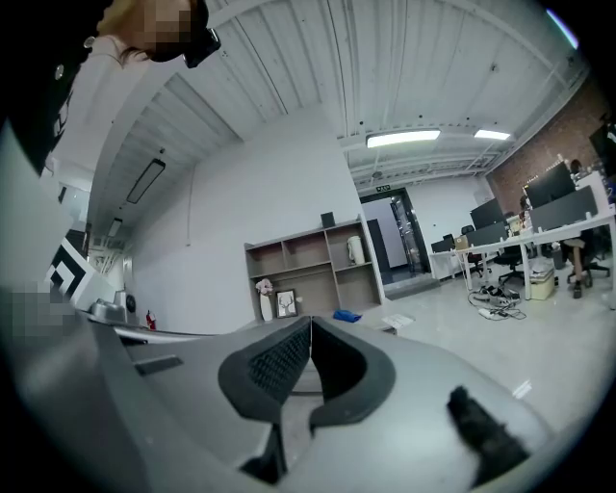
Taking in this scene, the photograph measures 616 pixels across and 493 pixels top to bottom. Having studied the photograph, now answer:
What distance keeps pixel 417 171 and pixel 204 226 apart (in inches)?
180.59

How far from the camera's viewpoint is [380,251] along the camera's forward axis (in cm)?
364.0

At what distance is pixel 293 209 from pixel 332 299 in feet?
2.532

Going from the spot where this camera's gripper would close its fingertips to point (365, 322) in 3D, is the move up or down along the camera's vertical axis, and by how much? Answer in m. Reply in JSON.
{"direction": "down", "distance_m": 0.311}

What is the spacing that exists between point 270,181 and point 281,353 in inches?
55.88

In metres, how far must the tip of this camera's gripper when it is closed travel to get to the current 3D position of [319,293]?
0.971

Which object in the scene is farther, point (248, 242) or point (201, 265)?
point (201, 265)

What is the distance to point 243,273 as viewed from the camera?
120.7 cm

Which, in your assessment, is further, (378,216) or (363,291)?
(378,216)

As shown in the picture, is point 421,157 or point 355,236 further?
point 421,157

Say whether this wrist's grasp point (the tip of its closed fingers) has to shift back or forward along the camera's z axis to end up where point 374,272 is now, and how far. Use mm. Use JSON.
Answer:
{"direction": "forward", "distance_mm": 748}

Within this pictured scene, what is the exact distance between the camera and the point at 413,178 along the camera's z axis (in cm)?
306.9

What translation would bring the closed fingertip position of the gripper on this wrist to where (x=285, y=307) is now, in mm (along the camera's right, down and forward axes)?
(-185, 398, 903)

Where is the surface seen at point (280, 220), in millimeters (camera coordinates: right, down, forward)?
(-257, -219, 1177)

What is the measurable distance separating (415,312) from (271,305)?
2284 mm

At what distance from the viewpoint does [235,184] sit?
1384mm

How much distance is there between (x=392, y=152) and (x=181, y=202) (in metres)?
3.731

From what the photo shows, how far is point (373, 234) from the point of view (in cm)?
372.0

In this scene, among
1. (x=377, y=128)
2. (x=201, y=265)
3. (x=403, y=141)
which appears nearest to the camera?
(x=201, y=265)

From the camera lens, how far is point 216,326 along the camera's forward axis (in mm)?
1215

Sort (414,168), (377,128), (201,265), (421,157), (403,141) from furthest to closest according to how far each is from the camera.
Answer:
(414,168) → (421,157) → (377,128) → (403,141) → (201,265)

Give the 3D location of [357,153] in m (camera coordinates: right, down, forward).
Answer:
(0.831, -1.678, 2.297)

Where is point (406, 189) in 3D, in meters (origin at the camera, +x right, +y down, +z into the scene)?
(2.577, -1.551, 3.375)

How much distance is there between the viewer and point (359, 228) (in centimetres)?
98.7

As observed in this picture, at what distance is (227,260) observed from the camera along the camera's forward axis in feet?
4.166

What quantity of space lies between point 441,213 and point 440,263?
4.362 feet

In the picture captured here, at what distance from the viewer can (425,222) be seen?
3156 millimetres
